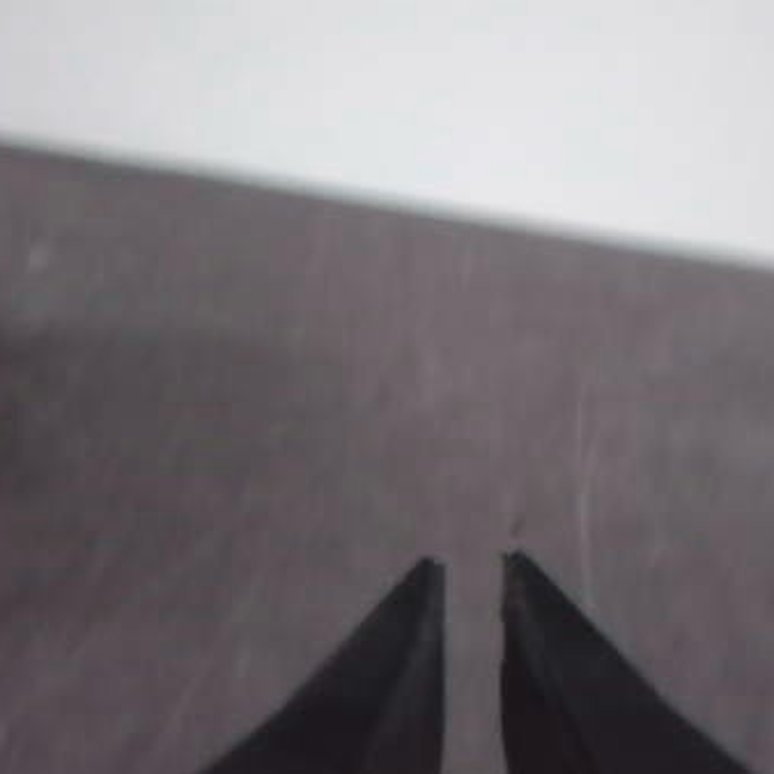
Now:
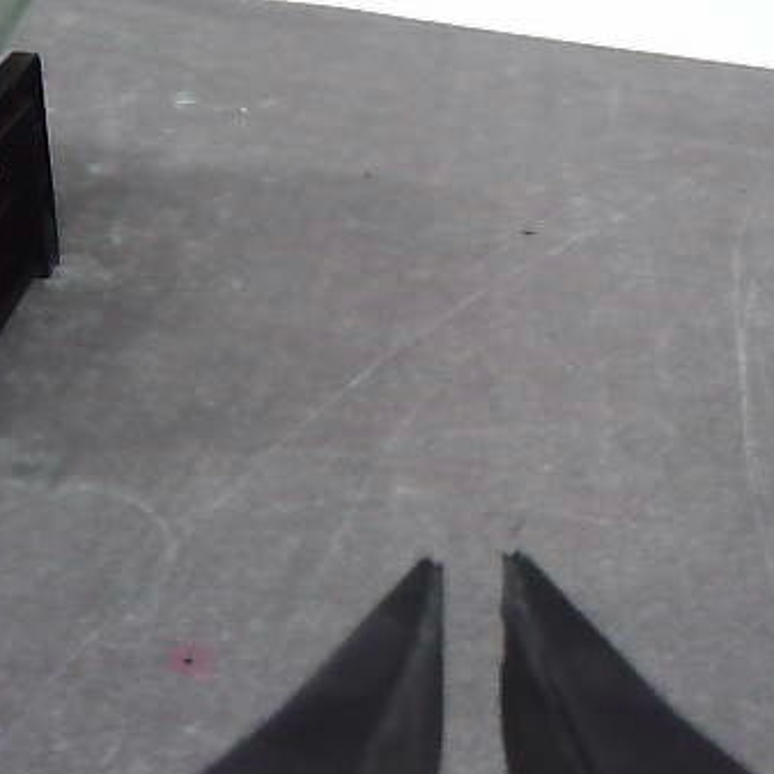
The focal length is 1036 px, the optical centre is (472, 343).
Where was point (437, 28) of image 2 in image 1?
[298, 191]
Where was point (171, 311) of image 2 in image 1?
[13, 477]
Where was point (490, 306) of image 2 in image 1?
[342, 468]
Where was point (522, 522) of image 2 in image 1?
hidden
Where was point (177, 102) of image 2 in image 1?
[30, 260]
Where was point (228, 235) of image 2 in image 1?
[78, 397]
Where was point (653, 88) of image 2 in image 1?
[503, 253]
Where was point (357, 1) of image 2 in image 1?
[220, 163]
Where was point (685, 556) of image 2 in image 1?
hidden
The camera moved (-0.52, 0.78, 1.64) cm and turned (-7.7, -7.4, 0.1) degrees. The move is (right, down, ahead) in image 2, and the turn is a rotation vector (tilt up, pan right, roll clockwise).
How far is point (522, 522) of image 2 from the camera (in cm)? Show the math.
In image 1: hidden, so can't triangulate
Depth ≈ 30.4 cm
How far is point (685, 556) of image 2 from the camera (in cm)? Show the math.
In image 1: hidden, so can't triangulate
Depth ≈ 30.1 cm
